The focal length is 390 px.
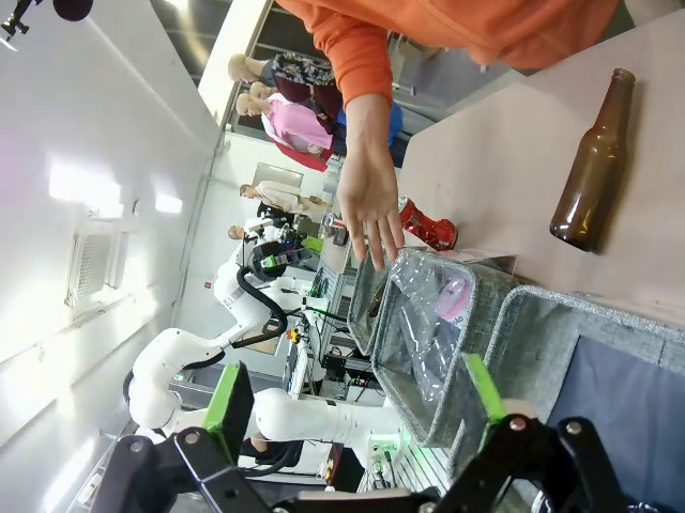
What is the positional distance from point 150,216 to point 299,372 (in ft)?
8.002

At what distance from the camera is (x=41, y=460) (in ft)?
6.324

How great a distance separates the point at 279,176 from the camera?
18.741 feet

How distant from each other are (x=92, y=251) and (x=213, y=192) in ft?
10.253

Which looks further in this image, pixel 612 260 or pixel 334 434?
pixel 334 434

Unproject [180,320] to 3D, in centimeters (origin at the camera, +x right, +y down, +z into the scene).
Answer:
(-241.7, 83.7, 536.7)

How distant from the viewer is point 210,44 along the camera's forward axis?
448.5 cm

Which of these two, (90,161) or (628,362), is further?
(90,161)

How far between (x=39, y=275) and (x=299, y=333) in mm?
1855

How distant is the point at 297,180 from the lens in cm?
575.7

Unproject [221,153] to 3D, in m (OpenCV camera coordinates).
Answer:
(-1.880, -1.693, 5.594)

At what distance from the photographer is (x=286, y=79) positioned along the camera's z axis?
199.8cm

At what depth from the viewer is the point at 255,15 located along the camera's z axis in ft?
14.980

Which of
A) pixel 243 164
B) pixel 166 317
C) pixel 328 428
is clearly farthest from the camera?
pixel 243 164

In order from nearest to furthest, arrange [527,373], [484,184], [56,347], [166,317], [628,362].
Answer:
[628,362]
[527,373]
[484,184]
[56,347]
[166,317]

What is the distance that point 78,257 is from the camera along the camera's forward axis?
2.320m

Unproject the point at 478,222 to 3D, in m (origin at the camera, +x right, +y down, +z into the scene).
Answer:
(0.223, -0.067, 0.611)

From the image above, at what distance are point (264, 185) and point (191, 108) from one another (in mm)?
1708

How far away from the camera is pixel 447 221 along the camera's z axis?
0.681 m

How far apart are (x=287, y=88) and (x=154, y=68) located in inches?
65.13

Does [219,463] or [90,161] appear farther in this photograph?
[90,161]

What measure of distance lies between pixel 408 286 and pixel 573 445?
23.03 inches

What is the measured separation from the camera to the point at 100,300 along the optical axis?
2.863 m
